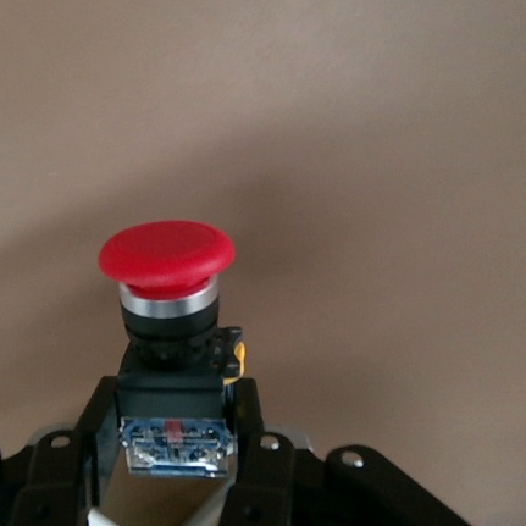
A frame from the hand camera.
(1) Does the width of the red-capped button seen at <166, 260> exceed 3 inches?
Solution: No.
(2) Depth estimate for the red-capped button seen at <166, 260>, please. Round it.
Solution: About 14 centimeters.
